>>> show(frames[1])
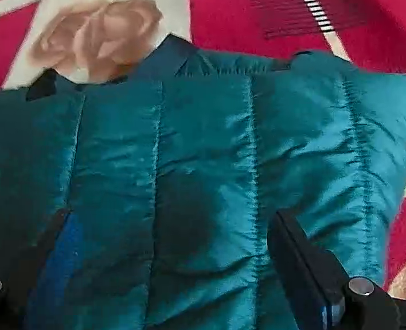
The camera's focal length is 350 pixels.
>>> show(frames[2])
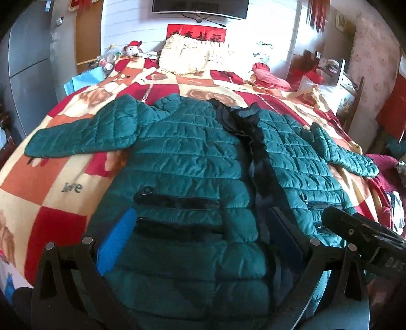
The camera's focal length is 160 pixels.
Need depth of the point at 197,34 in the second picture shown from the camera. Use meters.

0.953 m.

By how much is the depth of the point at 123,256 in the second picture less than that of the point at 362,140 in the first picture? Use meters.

0.038 m.

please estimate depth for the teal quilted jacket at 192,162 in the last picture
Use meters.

0.246 m.

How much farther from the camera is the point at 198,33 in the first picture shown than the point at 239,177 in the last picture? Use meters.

0.118 m.

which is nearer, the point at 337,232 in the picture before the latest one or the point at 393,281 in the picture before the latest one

The point at 337,232 in the picture before the latest one.

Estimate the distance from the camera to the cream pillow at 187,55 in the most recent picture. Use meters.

0.918 m.

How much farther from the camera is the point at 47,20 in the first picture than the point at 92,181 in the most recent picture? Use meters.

0.235 m.

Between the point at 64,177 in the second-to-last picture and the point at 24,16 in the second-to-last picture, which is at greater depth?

The point at 24,16 in the second-to-last picture.

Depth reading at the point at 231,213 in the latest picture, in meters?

0.183 m.

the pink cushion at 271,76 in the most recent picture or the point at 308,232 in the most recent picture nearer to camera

The point at 308,232 in the most recent picture.

